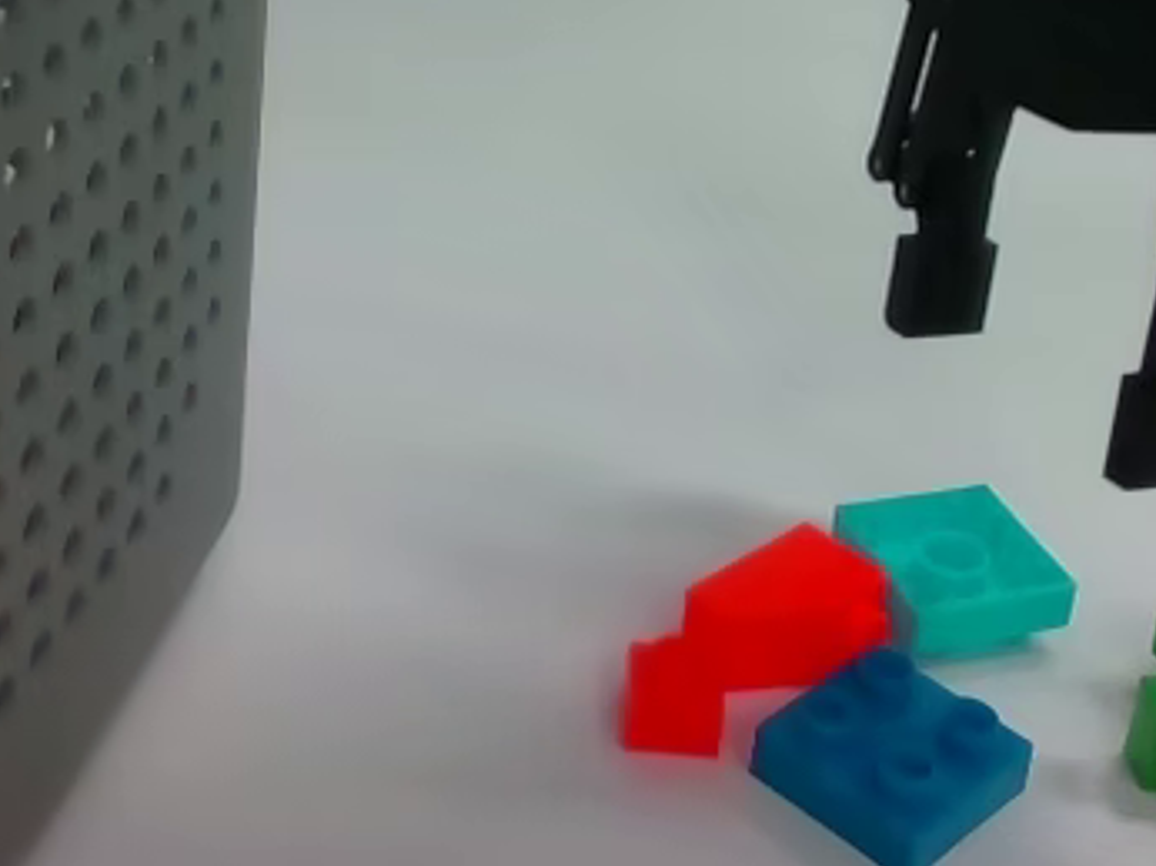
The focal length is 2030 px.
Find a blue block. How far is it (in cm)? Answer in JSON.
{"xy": [883, 753], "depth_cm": 30.9}
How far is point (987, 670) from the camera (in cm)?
34.8
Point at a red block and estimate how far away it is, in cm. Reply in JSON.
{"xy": [793, 610], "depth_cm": 33.5}
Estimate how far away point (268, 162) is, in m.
0.515
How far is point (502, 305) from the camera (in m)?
0.455
